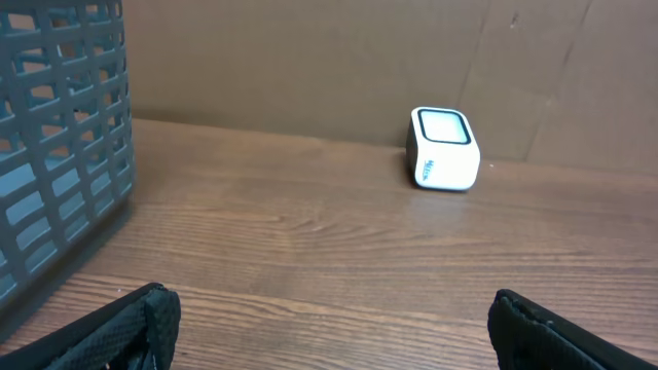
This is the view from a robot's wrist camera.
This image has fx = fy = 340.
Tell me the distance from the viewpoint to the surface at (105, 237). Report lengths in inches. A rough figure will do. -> The camera is 13 inches from the surface at (105, 237).
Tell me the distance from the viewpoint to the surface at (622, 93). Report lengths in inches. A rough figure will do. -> The camera is 21 inches from the surface at (622, 93).
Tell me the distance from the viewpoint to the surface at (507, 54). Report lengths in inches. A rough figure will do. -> The camera is 21 inches from the surface at (507, 54).
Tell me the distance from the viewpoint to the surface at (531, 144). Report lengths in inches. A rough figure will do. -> The camera is 23 inches from the surface at (531, 144).
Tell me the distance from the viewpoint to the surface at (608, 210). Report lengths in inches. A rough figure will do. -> The camera is 19 inches from the surface at (608, 210).
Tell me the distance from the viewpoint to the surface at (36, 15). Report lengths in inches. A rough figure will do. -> The camera is 8 inches from the surface at (36, 15).
